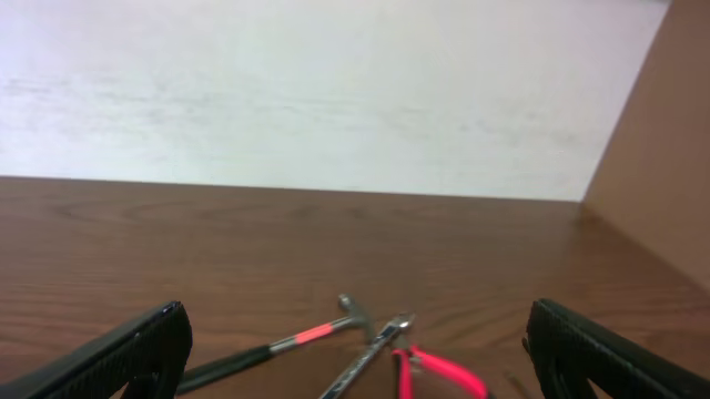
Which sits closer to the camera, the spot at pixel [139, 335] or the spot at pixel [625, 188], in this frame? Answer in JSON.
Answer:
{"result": "spot at pixel [139, 335]"}
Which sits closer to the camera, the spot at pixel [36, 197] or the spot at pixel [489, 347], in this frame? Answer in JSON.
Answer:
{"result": "spot at pixel [489, 347]"}
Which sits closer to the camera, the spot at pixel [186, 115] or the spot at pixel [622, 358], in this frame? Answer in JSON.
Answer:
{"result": "spot at pixel [622, 358]"}
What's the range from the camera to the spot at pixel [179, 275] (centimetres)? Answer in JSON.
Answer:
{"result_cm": 40.3}
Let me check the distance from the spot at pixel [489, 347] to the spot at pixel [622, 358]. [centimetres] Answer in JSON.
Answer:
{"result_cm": 32.5}
